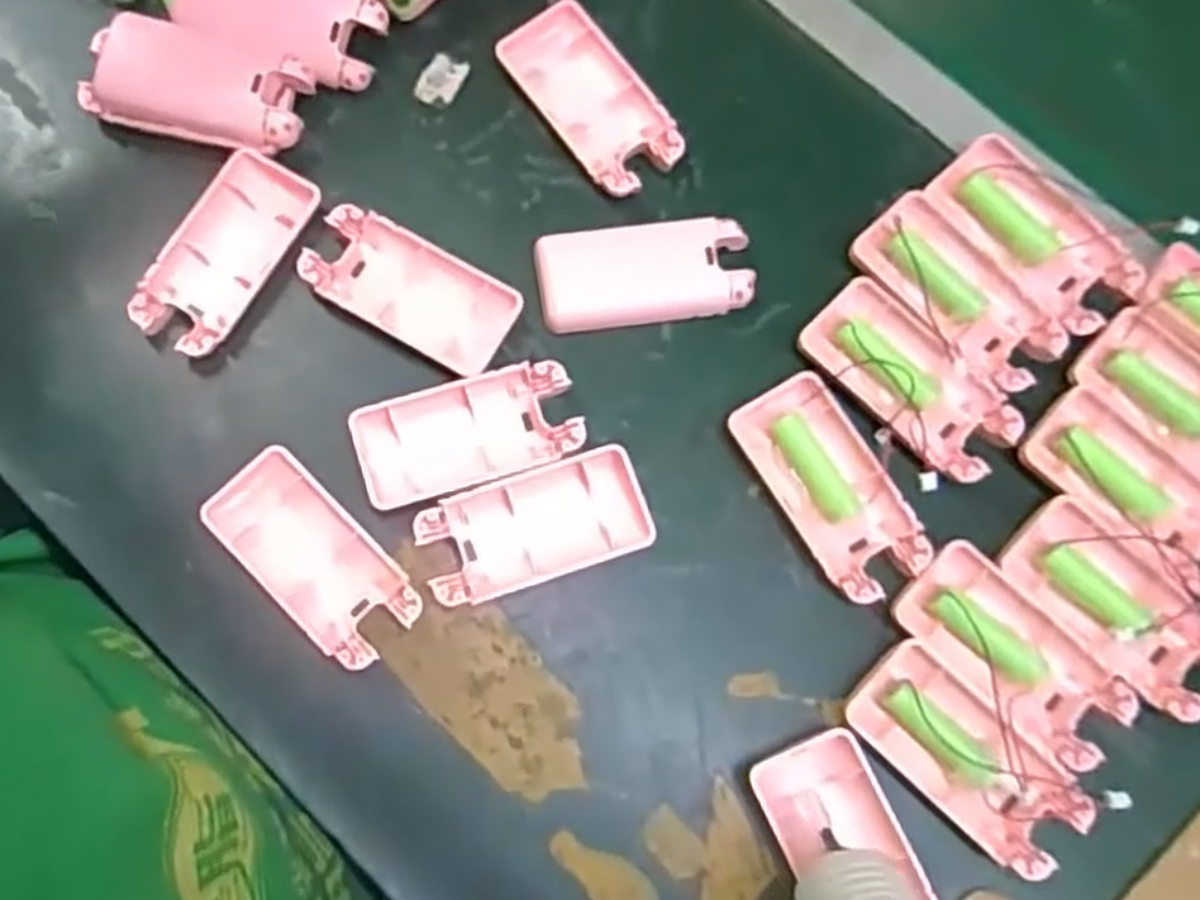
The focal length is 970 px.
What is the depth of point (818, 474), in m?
0.408
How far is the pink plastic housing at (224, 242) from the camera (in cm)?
44.1
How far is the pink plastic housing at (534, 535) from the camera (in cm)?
41.0
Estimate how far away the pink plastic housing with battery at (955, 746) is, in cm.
38.9
